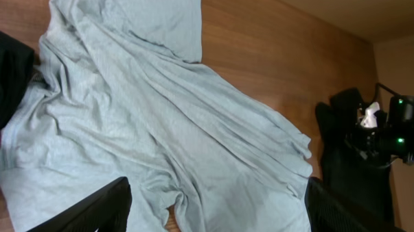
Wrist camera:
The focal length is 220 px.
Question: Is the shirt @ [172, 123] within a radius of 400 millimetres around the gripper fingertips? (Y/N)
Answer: Y.

